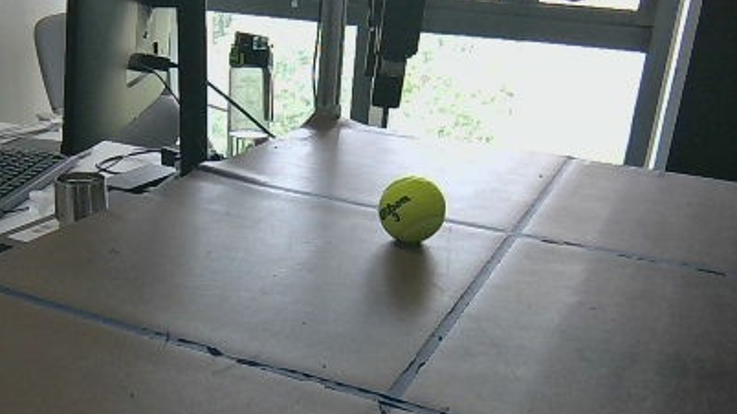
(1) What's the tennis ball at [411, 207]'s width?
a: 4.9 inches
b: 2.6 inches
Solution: b
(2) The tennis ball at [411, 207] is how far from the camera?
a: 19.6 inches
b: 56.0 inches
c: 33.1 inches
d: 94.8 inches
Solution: c
